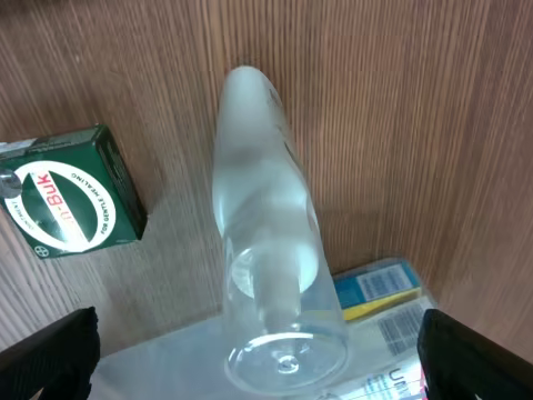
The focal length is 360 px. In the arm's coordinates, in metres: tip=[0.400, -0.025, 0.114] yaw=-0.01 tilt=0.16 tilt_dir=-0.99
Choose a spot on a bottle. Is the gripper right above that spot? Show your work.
Bottle: pixel (283, 320)
Spot straight below the gripper: (257, 328)
Offset right in the image ~ 0.006 m
Offset up in the image ~ 0.011 m
Image right, in the arm's axes = (cos(yaw), sin(yaw)) = (cos(-0.01), sin(-0.01)) = (1.000, -0.010)
Image up, in the arm's axes = (-sin(yaw), cos(yaw)) = (0.010, 1.000)
Move = offset right * image right + offset up * image up = 0.006 * (1.000, -0.010) + 0.011 * (0.010, 1.000) = (0.006, 0.011) m
Goal = tip + move = (0.400, -0.025) + (0.006, 0.011) = (0.406, -0.014) m
Distance to move = sqrt(0.006**2 + 0.011**2) = 0.013 m
Lined up (within 0.02 m)? 0.013 < 0.02, so yes
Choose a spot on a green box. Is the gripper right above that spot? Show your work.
Green box: pixel (56, 177)
Spot straight below the gripper: (257, 328)
Offset right in the image ~ -0.092 m
Offset up in the image ~ -0.010 m (as if seen from straight overhead; perspective puts the point's pixel above the landing spot)
Image right, in the arm's axes = (cos(yaw), sin(yaw)) = (cos(-0.01), sin(-0.01)) = (1.000, -0.010)
Image up, in the arm's axes = (-sin(yaw), cos(yaw)) = (0.010, 1.000)
Move = offset right * image right + offset up * image up = -0.092 * (1.000, -0.010) + (-0.010) * (0.010, 1.000) = (-0.092, -0.009) m
Goal = tip + move = (0.400, -0.025) + (-0.092, -0.009) = (0.308, -0.034) m
Distance to move = sqrt((-0.092)**2 + (-0.009)**2) = 0.092 m
Lined up (within 0.02 m)? 0.092 >= 0.02, so no
